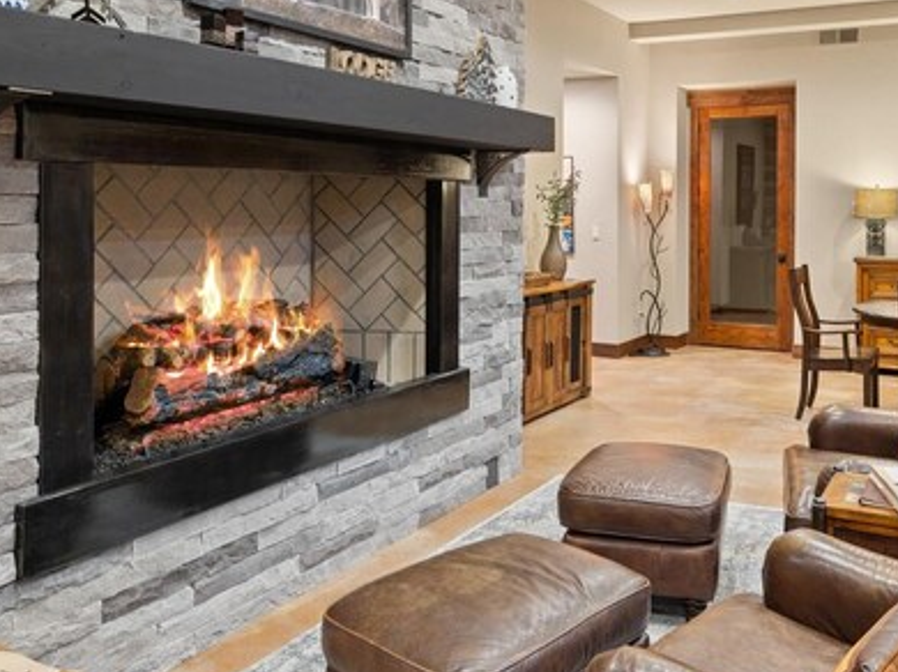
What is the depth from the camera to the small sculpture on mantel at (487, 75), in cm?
386.7
